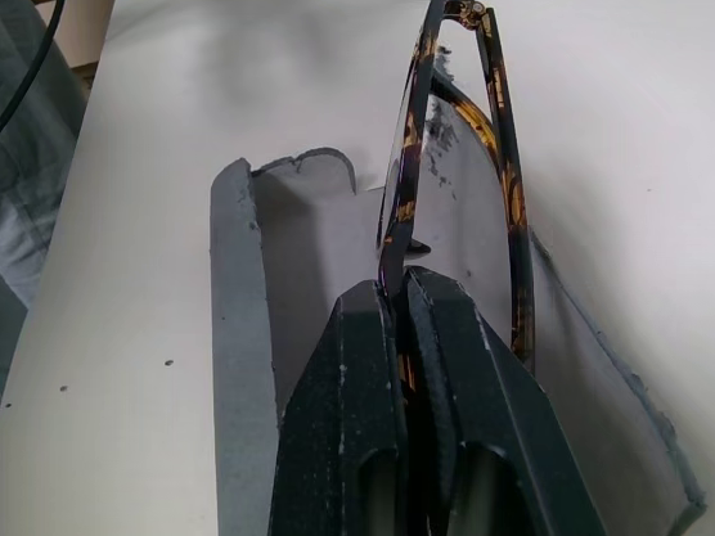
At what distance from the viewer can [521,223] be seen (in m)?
0.11

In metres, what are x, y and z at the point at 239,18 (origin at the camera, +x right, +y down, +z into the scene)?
(-0.083, -0.177, 0.353)

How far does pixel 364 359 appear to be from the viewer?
0.225 ft

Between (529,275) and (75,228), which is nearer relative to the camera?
(529,275)

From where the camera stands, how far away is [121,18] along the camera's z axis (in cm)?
39.9

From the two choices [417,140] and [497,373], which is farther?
[417,140]

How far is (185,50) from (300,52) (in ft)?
0.29

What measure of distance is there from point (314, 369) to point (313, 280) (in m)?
0.11

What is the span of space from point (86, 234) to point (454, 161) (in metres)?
0.18

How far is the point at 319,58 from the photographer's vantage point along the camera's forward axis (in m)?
0.30

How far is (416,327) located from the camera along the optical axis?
0.08m

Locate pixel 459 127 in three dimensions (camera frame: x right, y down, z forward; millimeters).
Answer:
(26, -36, 130)

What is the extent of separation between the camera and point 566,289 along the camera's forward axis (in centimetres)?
14.0

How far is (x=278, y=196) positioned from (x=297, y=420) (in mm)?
143

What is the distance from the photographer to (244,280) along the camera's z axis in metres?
0.14

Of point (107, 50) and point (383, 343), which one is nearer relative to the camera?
point (383, 343)

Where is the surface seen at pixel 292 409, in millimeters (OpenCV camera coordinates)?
(-8, 18, 64)

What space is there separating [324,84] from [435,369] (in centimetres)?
24.0

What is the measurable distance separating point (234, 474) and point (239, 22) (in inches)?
12.88

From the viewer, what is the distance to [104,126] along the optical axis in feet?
0.95

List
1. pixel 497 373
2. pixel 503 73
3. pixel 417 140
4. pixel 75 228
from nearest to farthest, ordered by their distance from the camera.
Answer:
pixel 497 373 < pixel 417 140 < pixel 503 73 < pixel 75 228

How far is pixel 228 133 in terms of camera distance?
26.1 cm

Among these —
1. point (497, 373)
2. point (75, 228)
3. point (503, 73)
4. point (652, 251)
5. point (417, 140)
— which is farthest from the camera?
point (75, 228)
